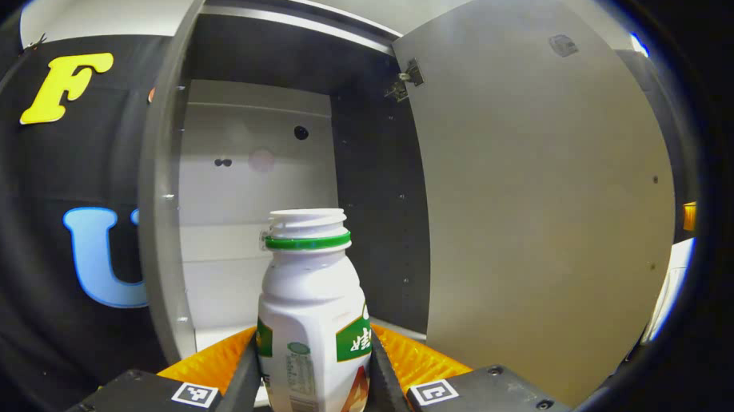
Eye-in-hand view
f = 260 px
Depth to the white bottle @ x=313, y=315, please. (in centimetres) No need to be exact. Roughly 9 centimetres from the viewpoint.
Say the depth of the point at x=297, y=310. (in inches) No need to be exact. Its depth is about 3 inches.
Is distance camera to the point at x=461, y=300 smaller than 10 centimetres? No.
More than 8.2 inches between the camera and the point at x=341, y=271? No.
